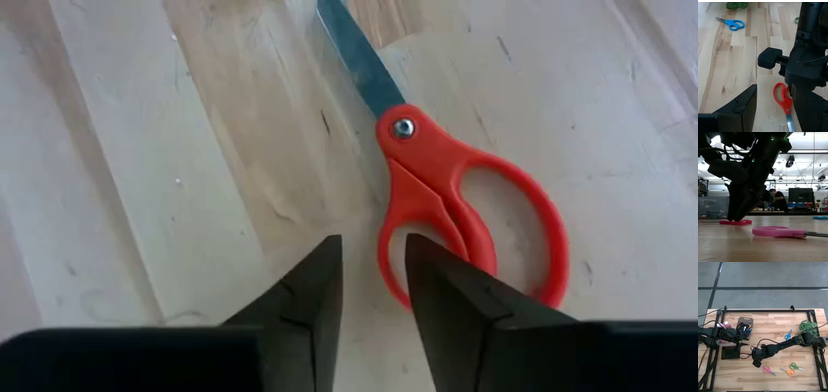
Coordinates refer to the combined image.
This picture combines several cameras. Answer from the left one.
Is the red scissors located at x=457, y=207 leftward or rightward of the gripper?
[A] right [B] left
[A] right
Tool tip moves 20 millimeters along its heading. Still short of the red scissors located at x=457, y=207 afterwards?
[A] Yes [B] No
[B] No
